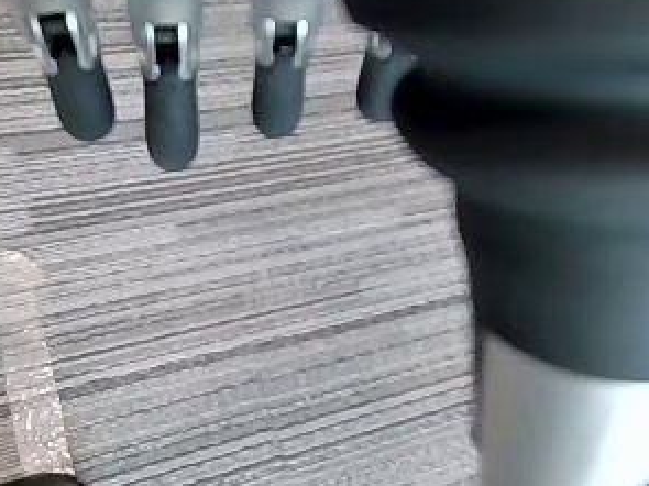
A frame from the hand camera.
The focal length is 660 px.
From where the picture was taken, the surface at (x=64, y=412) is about 54.8 centimetres away.
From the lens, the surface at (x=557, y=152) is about 5.9 centimetres away.
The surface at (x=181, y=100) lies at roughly 16.8 centimetres from the camera.
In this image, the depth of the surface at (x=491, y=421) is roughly 8.5 centimetres.
